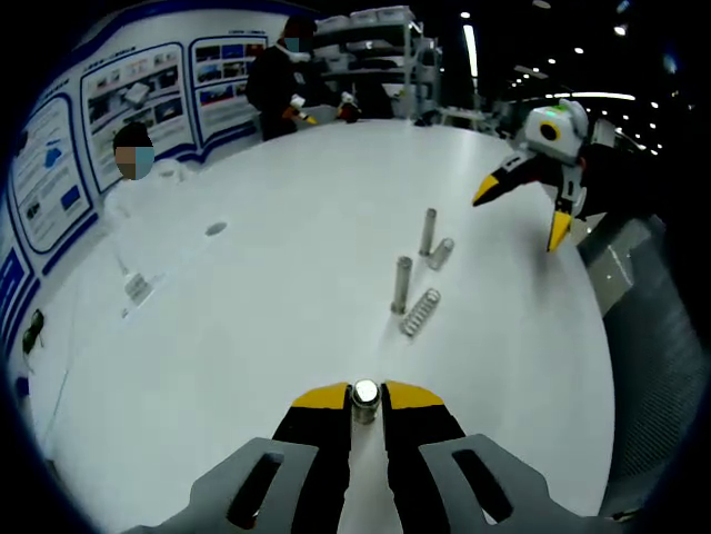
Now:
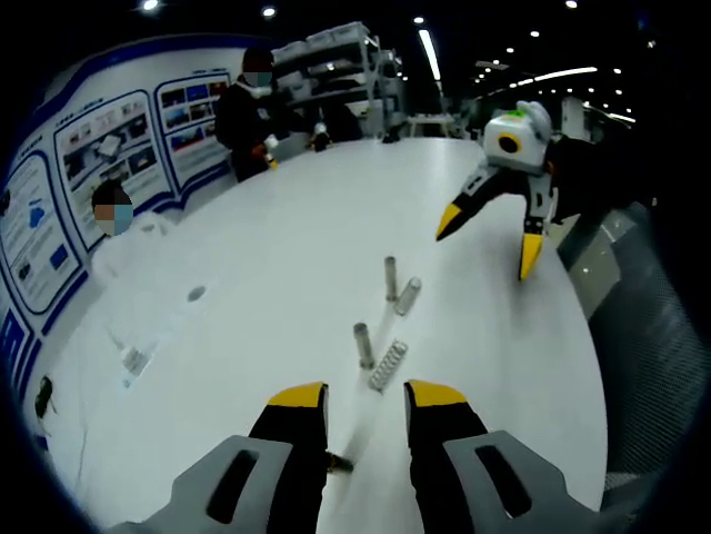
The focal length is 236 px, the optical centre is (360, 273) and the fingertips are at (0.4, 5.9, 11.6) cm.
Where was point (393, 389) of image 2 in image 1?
[423, 337]
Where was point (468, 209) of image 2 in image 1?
[504, 184]
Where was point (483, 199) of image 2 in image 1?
[518, 180]
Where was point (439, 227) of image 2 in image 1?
[476, 194]
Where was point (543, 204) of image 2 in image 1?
[574, 191]
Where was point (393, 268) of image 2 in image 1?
[433, 222]
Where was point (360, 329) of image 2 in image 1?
[403, 263]
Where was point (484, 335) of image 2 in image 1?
[510, 301]
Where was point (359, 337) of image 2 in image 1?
[400, 272]
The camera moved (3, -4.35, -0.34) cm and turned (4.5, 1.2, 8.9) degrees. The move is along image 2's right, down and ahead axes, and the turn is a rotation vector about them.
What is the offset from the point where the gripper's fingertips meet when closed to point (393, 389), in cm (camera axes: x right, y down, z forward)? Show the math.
Same point in image 1: (423, 337)
Lens distortion: too large to triangulate
Depth by eye ≈ 19.4 cm
Right of the camera ≈ 2.9 cm
Down from the camera ≈ 10.5 cm
Offset = (right, down, depth) - fingertips = (2.9, 10.5, 19.4) - (0.4, 5.9, 11.6) = (2.5, 4.6, 7.8) cm
Would closing now pinch that exact spot? no
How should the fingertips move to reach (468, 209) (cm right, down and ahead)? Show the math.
Same point in image 1: (504, 184)
Lens distortion: too large to triangulate
Depth by eye ≈ 26.0 cm
Right of the camera ≈ 13.1 cm
Down from the camera ≈ -7.7 cm
Offset = (right, down, depth) - fingertips = (13.1, -7.7, 26.0) - (0.4, 5.9, 11.6) = (12.7, -13.6, 14.4) cm
Would closing now pinch that exact spot? no
